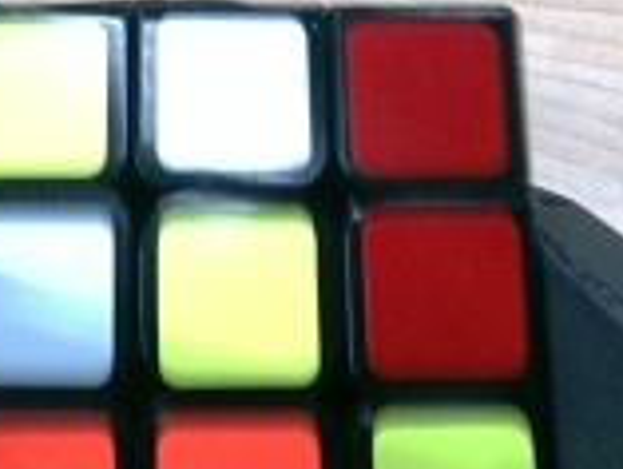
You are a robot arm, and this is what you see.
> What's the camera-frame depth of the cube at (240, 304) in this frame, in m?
0.081 m
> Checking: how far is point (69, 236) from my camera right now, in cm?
7.9 cm
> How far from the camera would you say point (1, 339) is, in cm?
7.7 cm
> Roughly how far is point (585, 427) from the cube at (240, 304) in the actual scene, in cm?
3.2 cm
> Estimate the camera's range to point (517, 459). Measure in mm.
85 mm
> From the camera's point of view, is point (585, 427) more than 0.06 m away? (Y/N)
Y
